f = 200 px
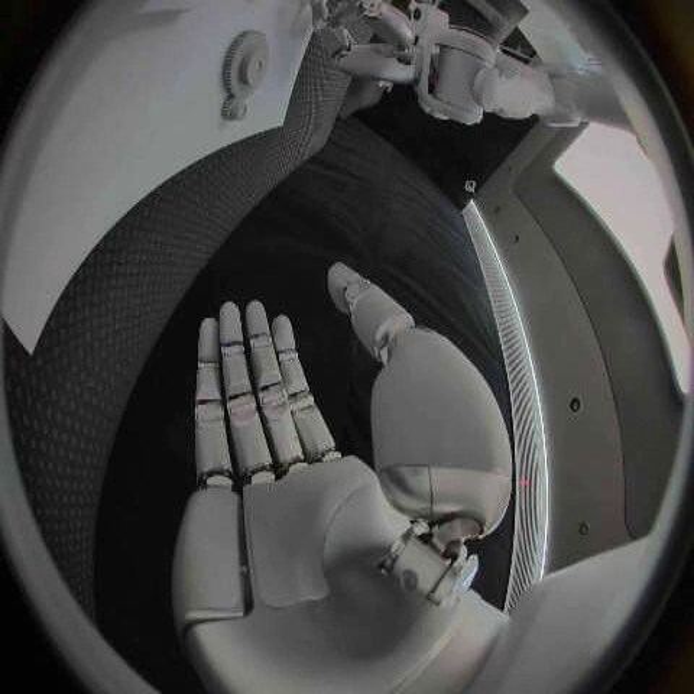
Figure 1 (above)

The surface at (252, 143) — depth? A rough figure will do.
about 0.19 m
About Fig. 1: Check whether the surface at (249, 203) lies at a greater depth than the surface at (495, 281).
no
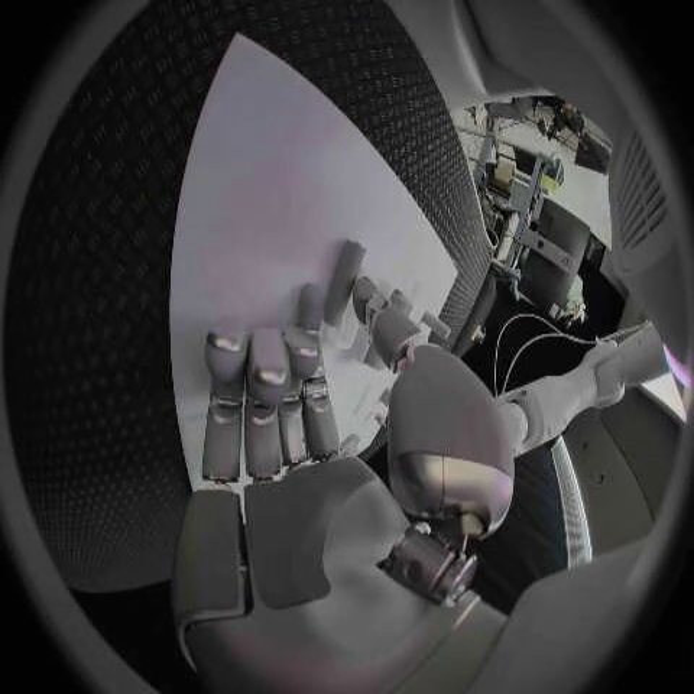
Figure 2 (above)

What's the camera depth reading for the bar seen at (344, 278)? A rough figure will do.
about 0.13 m
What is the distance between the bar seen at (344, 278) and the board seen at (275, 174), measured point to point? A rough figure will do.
about 0.07 m
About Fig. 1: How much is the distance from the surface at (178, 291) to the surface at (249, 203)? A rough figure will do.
about 0.18 m
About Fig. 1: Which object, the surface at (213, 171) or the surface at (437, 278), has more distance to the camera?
the surface at (437, 278)
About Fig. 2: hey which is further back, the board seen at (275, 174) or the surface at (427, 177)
the surface at (427, 177)
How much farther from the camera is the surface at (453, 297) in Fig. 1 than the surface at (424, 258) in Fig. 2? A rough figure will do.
0.83 m
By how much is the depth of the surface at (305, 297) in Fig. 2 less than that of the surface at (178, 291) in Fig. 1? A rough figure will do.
0.07 m
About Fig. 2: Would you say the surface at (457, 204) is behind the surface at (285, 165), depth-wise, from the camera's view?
yes
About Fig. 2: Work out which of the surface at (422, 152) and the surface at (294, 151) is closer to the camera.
the surface at (294, 151)
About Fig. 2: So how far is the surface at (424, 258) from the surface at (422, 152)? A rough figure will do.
about 0.09 m
